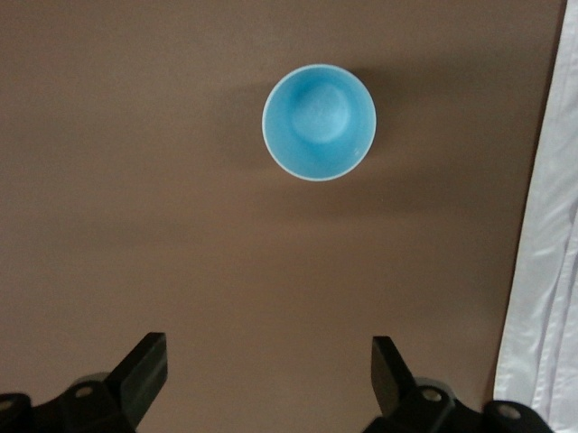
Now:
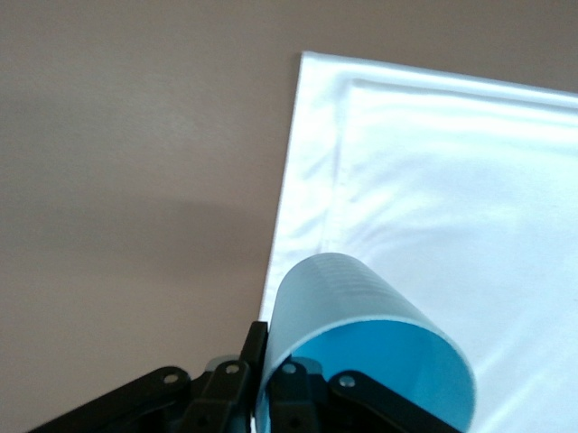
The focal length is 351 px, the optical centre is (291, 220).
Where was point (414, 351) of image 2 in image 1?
out of view
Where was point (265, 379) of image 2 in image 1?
on the gripper
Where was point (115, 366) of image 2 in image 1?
[378, 236]
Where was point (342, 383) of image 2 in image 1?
on the gripper
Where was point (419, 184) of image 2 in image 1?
out of view
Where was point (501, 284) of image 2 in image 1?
out of view
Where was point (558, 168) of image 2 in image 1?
out of view
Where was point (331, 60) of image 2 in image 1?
out of view
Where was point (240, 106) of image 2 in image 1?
out of view
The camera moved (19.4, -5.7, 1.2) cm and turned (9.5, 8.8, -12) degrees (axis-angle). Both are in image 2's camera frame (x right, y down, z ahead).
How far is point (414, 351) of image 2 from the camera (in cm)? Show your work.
Match in image 1: out of view, so can't triangulate
Estimated depth: about 16.4 cm
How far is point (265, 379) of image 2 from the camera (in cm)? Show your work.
Match in image 1: it moves with the camera, so can't triangulate
Estimated depth: about 12.1 cm
